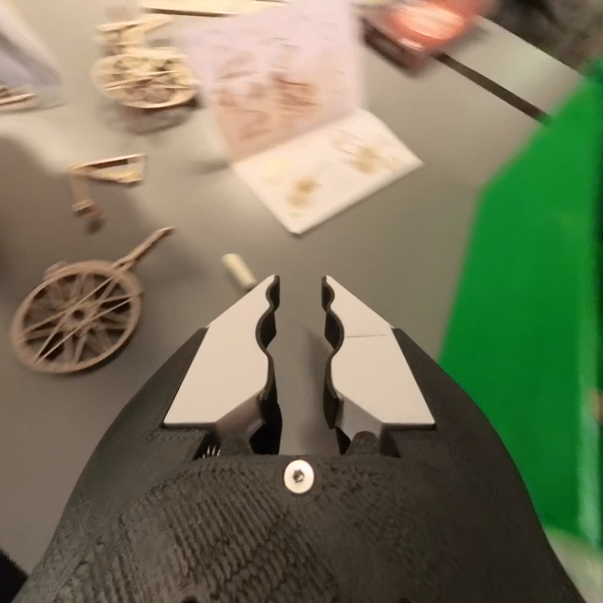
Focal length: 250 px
The actual distance between the small pale peg at (238, 271) and pixel (426, 137) is close to 26 centimetres.
In the real scene, the dark wooden wheel at (75, 316) and pixel (157, 427) are separated by 15 centimetres, point to point.
The camera sees pixel (230, 132) at a depth of 21 centimetres.
The dark wooden wheel at (75, 316) is at a depth of 16 centimetres.
The small pale peg at (238, 271) appears at a camera distance of 18 centimetres.
